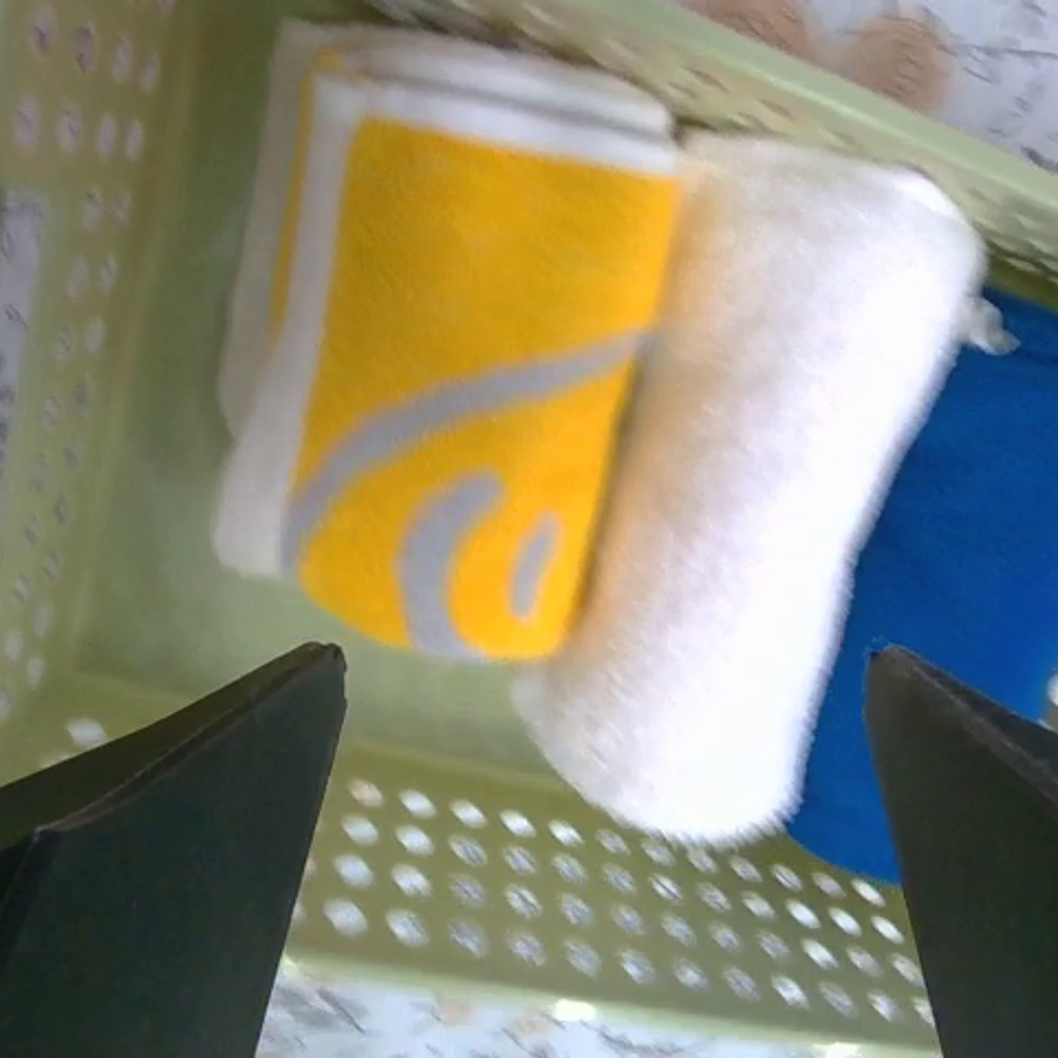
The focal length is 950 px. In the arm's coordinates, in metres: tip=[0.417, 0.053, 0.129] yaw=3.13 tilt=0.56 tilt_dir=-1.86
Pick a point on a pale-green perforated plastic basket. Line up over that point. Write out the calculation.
Pale-green perforated plastic basket: pixel (27, 640)
Going straight down, the gripper lands at: (556, 527)
Gap right in the picture ≈ -0.124 m
Gap up in the picture ≈ -0.029 m
Picture right, in the arm's axes = (cos(yaw), sin(yaw)) = (cos(3.13), sin(3.13)) = (-1.000, 0.012)
Picture up, in the arm's axes = (-sin(yaw), cos(yaw)) = (-0.012, -1.000)
Move = gap right · picture right + gap up · picture up = -0.124 · (-1.000, 0.012) + (-0.029) · (-0.012, -1.000) = (0.124, 0.028) m
Goal = tip + move = (0.417, 0.053) + (0.124, 0.028) = (0.541, 0.081) m
Distance to move = √(0.124² + 0.028²) = 0.127 m
Lined up before moving (within 0.02 m)? 0.127 ≥ 0.02, so no
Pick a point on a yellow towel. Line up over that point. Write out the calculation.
Yellow towel: pixel (474, 236)
Going straight down, the gripper lands at: (556, 527)
Gap right in the picture ≈ -0.016 m
Gap up in the picture ≈ 0.063 m
Picture right, in the arm's axes = (cos(yaw), sin(yaw)) = (cos(3.13), sin(3.13)) = (-1.000, 0.012)
Picture up, in the arm's axes = (-sin(yaw), cos(yaw)) = (-0.012, -1.000)
Move = gap right · picture right + gap up · picture up = -0.016 · (-1.000, 0.012) + 0.063 · (-0.012, -1.000) = (0.015, -0.063) m
Goal = tip + move = (0.417, 0.053) + (0.015, -0.063) = (0.432, -0.010) m
Distance to move = √(0.015² + (-0.063)²) = 0.065 m
Lined up before moving (within 0.02 m)? 0.065 ≥ 0.02, so no
